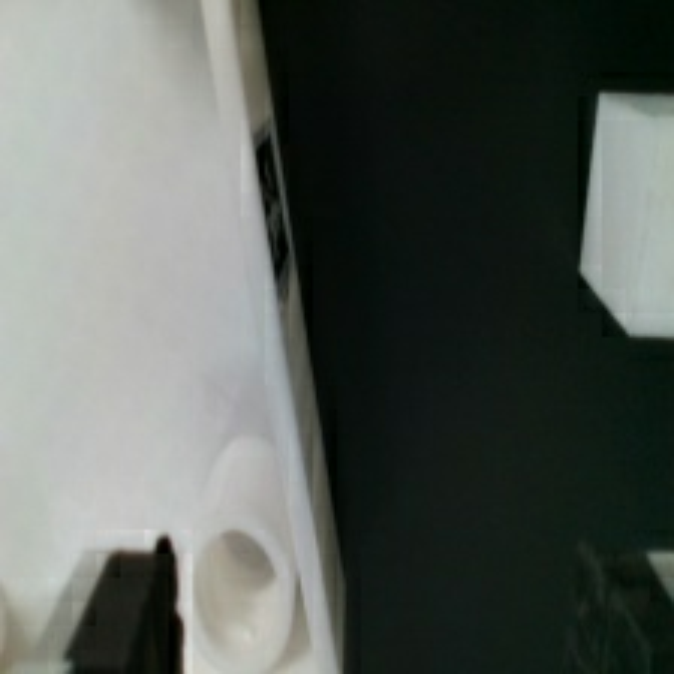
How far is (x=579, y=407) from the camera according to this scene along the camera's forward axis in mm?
153

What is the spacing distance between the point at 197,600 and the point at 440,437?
8.3 centimetres

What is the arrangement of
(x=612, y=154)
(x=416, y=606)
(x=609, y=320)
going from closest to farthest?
(x=612, y=154) → (x=609, y=320) → (x=416, y=606)

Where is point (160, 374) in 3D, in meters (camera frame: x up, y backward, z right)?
(-0.008, -0.158, -0.060)

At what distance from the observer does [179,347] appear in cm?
15.6

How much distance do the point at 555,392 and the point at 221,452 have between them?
0.111m

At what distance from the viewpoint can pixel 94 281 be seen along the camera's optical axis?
0.501ft

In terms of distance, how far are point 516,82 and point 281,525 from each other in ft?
0.329

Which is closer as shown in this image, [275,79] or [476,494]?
[275,79]

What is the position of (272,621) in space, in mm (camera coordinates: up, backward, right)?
(-52, -152, -22)

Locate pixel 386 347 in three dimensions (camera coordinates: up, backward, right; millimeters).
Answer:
(-3, -152, 14)

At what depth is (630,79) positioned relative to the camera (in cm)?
13.3

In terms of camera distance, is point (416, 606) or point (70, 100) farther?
point (416, 606)

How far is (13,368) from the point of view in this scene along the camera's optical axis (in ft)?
0.526

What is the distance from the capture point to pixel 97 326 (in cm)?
15.6

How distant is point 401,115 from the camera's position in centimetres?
13.8

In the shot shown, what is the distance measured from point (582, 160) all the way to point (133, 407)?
0.485 feet

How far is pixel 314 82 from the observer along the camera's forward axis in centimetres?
13.7

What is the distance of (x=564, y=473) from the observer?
0.158 metres

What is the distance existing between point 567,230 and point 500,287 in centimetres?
2.1

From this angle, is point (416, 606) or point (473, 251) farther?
point (416, 606)

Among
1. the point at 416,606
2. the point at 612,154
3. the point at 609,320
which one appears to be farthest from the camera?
the point at 416,606

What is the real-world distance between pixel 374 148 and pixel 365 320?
3.0cm
